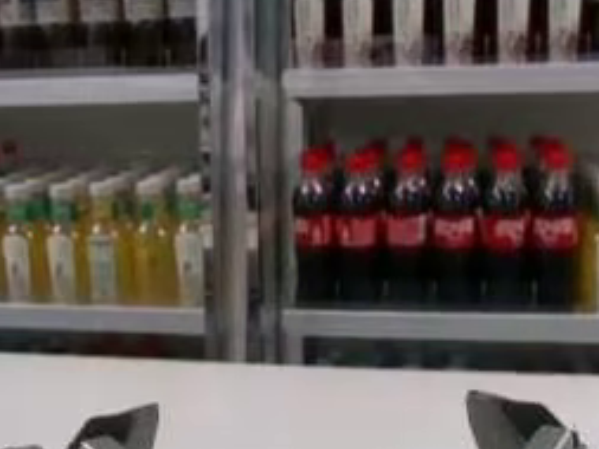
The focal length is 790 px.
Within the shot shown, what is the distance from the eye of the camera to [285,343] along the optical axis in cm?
120.0

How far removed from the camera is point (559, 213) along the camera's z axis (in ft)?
3.695

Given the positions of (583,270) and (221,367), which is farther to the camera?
(583,270)

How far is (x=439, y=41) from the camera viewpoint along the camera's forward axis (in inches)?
46.36

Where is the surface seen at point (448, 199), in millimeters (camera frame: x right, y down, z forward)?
(218, -36, 1154)

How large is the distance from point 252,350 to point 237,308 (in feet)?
0.212

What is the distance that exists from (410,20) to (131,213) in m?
0.533

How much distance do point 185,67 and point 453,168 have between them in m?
0.444

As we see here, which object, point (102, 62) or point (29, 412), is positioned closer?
point (29, 412)

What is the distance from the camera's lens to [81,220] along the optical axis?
4.167 ft

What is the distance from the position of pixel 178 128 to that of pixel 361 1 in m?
0.508

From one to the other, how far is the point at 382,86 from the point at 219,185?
0.923ft

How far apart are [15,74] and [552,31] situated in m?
0.841

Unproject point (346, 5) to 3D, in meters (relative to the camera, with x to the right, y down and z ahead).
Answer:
(0.070, -0.324, 1.175)

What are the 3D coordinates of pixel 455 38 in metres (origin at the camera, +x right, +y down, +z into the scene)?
(0.228, -0.271, 1.157)

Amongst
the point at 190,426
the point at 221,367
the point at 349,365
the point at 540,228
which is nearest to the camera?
the point at 190,426

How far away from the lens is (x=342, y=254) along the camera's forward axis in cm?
119.2

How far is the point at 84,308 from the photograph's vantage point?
4.063 feet

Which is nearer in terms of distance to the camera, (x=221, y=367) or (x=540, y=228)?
(x=221, y=367)

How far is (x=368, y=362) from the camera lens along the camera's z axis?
1.348 metres

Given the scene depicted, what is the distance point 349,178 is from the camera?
118.9cm

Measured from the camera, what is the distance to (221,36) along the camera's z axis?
3.499ft

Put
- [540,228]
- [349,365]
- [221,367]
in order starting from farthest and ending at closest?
1. [349,365]
2. [540,228]
3. [221,367]
